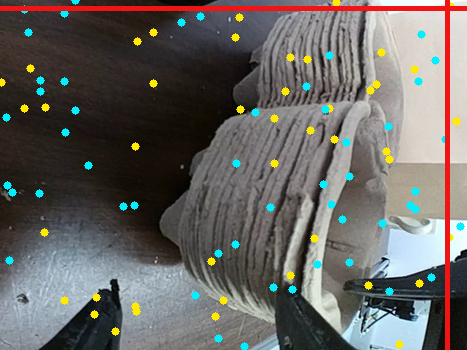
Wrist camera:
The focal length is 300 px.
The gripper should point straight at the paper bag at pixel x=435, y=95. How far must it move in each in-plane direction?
8 inches right and 2 inches up should do it.
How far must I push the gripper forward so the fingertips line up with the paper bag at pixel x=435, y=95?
6 inches.
